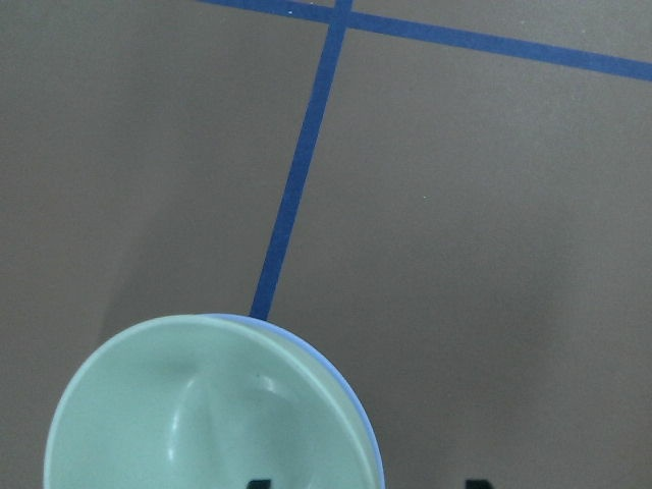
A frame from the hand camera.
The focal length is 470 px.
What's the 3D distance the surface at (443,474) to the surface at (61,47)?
12.5 inches
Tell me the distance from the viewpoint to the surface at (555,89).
9.8 inches
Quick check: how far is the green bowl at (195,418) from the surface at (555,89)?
9.8 inches
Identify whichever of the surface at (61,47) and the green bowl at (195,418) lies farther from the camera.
the surface at (61,47)
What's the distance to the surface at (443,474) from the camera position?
9.0 inches
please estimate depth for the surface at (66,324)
10.0 inches
